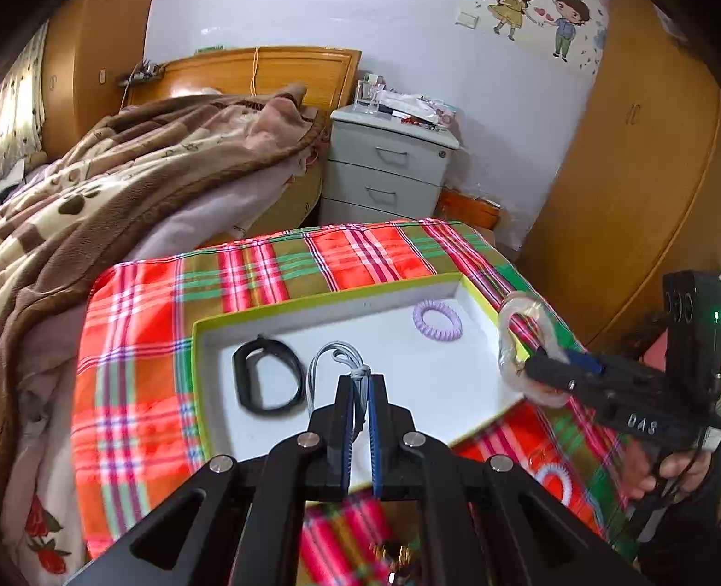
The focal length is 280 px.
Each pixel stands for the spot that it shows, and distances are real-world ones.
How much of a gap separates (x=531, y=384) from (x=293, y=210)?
75.7 centimetres

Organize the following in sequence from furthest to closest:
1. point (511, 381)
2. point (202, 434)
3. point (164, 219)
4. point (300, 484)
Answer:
point (164, 219)
point (511, 381)
point (202, 434)
point (300, 484)

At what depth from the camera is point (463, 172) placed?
116.5cm

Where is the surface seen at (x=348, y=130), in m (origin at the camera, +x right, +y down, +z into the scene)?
(-0.037, -0.500, 0.766)

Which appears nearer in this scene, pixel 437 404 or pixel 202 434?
pixel 202 434

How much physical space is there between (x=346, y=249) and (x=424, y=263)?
0.10 m

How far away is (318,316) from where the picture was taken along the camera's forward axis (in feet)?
0.82

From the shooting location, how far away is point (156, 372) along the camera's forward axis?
18.5 centimetres

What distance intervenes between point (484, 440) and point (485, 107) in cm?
132.5

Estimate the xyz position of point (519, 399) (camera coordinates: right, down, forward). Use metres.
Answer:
(0.151, 0.098, 0.224)

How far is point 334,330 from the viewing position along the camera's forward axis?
10.02 inches

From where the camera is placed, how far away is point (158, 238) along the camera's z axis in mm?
359

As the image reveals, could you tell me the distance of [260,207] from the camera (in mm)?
594

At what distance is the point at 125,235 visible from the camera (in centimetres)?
31.7

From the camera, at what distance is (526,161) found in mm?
1083

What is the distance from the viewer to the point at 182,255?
28.3 cm

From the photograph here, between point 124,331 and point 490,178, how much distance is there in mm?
1402

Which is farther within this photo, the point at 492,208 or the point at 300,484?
the point at 492,208

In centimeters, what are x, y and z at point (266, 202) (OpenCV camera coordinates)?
(-21.6, -21.2, 60.7)

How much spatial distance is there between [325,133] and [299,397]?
2.862 ft

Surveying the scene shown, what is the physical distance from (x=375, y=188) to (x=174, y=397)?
850 mm

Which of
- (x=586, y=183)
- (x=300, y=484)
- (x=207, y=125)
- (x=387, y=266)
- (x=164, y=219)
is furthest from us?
(x=586, y=183)

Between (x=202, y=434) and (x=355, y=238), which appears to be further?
(x=355, y=238)
